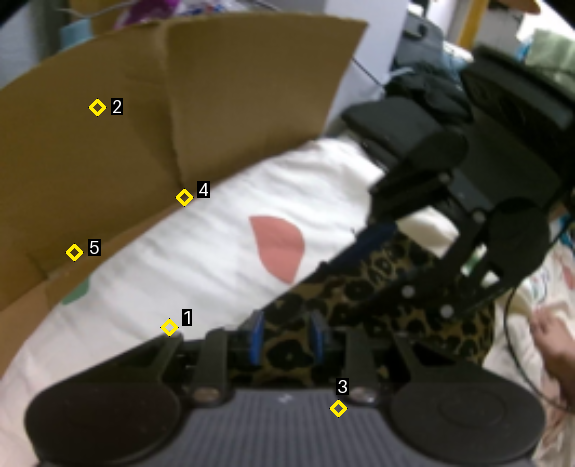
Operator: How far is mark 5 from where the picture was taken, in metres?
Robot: Depth: 0.228 meters.
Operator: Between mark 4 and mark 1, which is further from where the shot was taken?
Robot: Mark 4.
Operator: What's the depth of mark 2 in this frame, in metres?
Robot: It's about 0.162 meters away.
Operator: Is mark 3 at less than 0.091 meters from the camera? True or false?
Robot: True.
